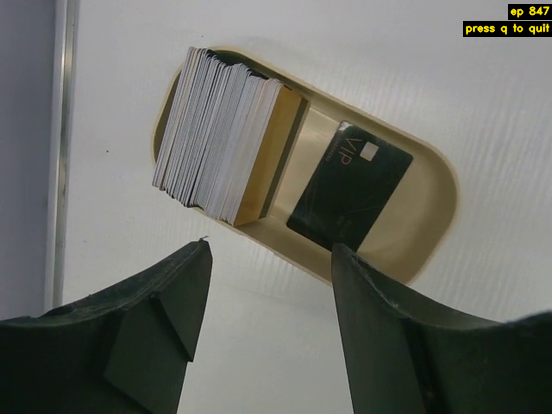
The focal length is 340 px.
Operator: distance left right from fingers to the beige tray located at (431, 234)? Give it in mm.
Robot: It's 107mm right.
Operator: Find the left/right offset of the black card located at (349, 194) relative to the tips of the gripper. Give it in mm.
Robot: Looks like 52mm right.
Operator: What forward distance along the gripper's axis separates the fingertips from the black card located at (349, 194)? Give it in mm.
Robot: 76mm along the approach axis.
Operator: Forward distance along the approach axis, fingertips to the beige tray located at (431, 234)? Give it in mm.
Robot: 51mm.
